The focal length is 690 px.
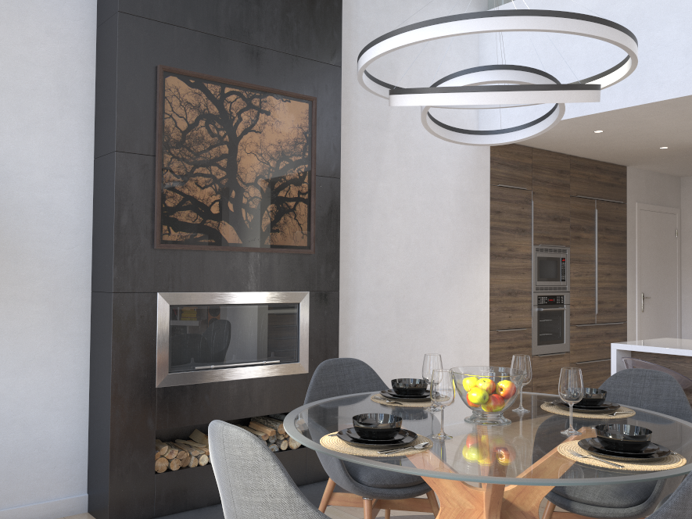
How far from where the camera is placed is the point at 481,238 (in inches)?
232

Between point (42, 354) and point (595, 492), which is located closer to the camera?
point (595, 492)

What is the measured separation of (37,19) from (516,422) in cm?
313

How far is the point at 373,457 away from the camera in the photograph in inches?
79.6

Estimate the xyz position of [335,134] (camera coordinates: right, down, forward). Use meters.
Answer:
(-0.07, -0.81, 4.50)

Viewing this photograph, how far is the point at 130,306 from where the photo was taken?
362cm

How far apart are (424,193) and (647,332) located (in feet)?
12.1

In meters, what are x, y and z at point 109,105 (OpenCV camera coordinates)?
(-1.25, -0.82, 3.65)

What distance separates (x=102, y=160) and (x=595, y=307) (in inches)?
202

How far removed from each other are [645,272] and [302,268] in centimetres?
484

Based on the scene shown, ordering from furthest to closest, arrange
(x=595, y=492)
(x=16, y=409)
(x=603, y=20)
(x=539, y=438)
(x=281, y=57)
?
(x=281, y=57)
(x=16, y=409)
(x=595, y=492)
(x=539, y=438)
(x=603, y=20)

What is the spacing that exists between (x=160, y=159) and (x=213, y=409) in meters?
1.42

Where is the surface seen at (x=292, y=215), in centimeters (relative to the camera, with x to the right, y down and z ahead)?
(-33, -27, 426)

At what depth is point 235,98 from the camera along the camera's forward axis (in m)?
4.01

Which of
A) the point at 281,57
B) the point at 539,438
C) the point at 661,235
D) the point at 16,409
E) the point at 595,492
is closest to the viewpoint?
the point at 539,438

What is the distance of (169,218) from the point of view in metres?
3.74

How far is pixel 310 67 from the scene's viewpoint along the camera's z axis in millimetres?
4376

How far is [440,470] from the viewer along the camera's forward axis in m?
1.89

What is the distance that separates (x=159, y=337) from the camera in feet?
12.2

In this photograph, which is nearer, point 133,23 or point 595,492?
point 595,492

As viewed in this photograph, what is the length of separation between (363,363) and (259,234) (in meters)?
1.09

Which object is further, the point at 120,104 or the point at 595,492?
the point at 120,104

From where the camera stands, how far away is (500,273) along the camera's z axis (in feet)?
19.8
